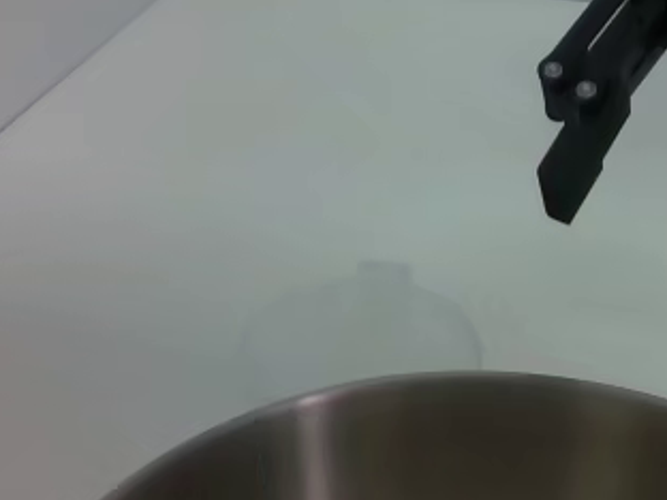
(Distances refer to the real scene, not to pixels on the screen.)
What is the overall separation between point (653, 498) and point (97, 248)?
29.4 cm

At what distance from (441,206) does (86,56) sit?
239mm

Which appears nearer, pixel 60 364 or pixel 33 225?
pixel 60 364

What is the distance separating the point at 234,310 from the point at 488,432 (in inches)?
7.55

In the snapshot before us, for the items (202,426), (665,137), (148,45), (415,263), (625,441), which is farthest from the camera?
(148,45)

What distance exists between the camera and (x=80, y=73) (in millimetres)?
701

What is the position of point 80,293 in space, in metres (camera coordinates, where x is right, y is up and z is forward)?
(-0.103, -0.018, 0.534)

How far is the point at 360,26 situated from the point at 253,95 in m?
0.102

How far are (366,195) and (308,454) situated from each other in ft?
0.866

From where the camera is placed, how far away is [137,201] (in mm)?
592

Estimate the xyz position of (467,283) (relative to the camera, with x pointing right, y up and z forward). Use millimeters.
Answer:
(55, -14, 536)

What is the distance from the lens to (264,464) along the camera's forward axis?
0.338 m

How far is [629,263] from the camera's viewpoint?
546 mm

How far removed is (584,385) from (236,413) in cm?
16.3

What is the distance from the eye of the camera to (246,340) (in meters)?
0.507

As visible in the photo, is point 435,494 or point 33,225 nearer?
point 435,494

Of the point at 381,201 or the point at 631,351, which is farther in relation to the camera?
the point at 381,201

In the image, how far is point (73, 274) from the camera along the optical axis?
0.546 meters

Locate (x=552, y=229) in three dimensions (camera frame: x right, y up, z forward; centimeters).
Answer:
(9.6, 0.9, 56.8)

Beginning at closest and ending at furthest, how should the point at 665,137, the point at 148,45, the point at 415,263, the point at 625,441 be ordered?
the point at 625,441 < the point at 415,263 < the point at 665,137 < the point at 148,45

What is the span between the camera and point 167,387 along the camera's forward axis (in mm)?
484

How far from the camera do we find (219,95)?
0.680 metres

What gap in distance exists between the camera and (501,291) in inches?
20.91
